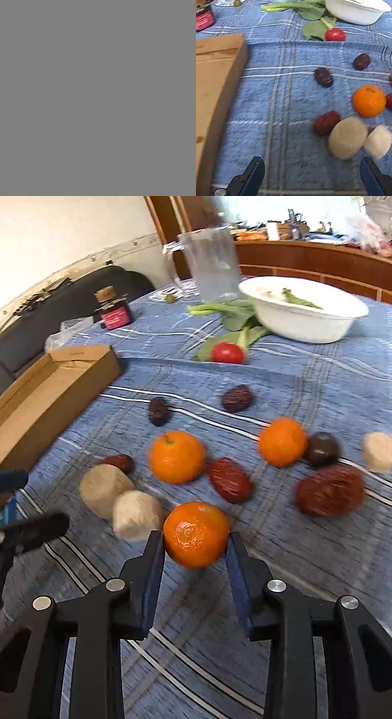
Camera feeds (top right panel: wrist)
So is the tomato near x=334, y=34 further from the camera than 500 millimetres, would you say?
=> Nope.
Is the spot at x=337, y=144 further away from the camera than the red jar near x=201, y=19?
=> Nope.
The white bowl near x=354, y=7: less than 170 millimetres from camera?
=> Nope.
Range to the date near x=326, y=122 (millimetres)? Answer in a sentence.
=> The depth is 153 millimetres.
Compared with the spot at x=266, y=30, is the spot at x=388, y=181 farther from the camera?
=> Nope.
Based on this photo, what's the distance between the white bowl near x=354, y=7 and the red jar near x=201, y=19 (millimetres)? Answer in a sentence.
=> My estimate is 323 millimetres.
